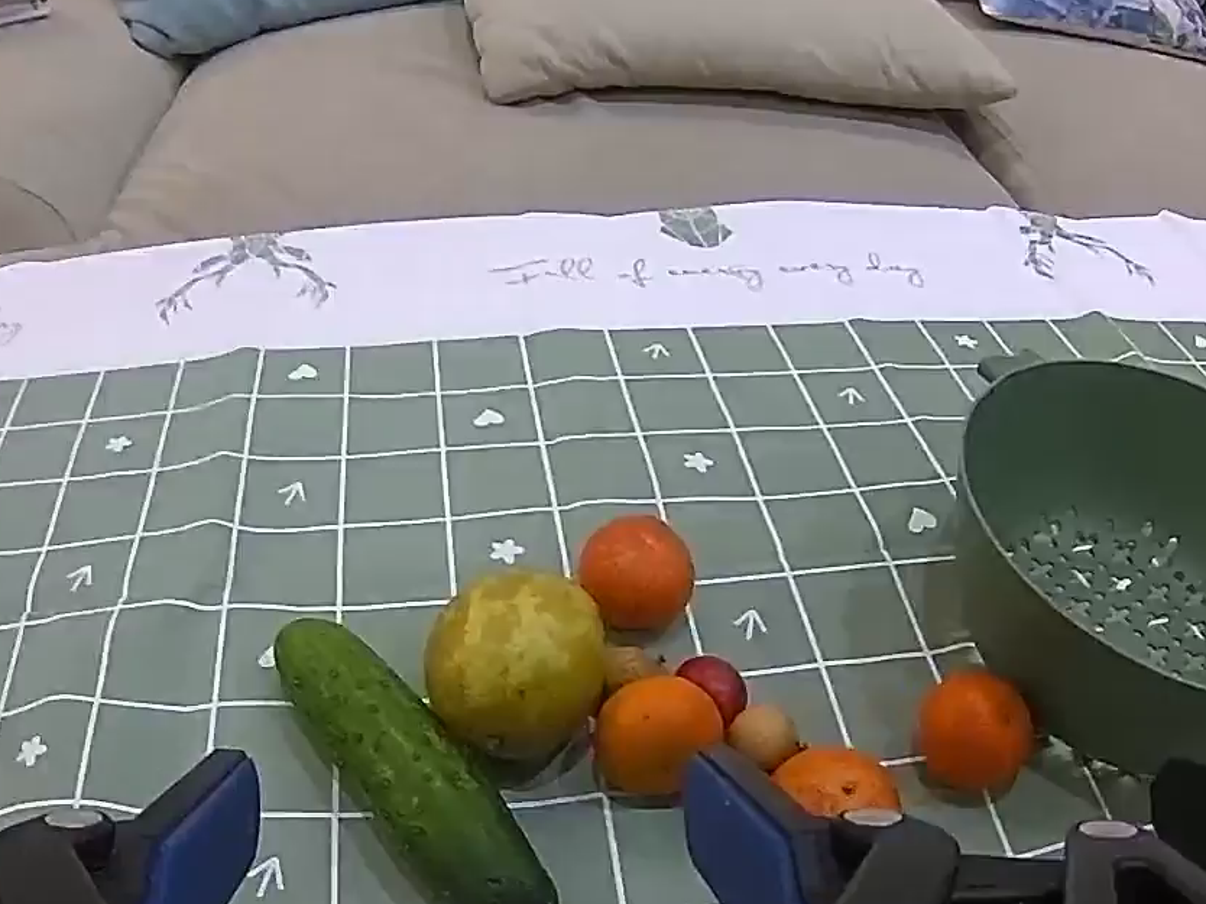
- If this photo were mirrored left-to-right, would the cucumber appear on the right or left of the smooth round orange at <636, 569>?
- Right.
- Of the smooth round orange at <636, 569> or the cucumber, which would a right-moving sweep hit last?
- The smooth round orange.
